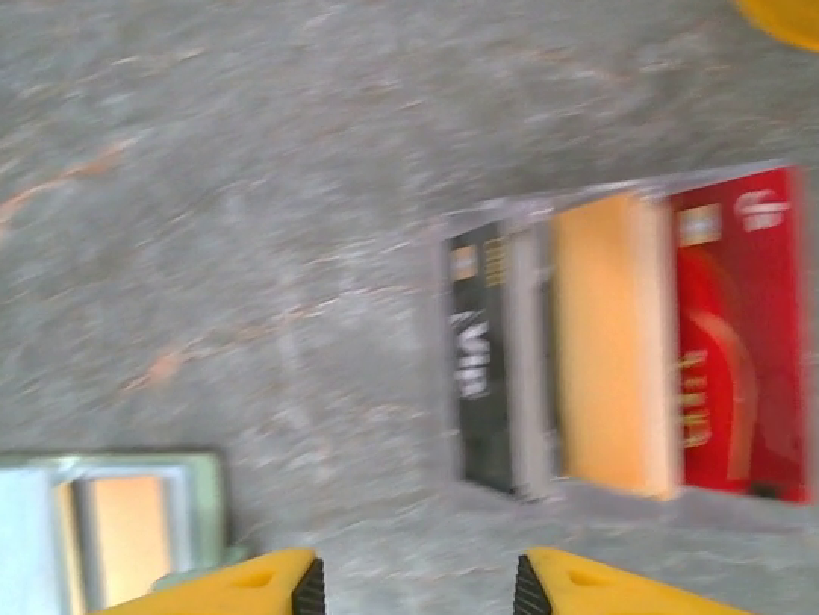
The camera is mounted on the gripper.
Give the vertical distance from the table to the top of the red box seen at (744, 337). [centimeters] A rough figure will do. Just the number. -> 7
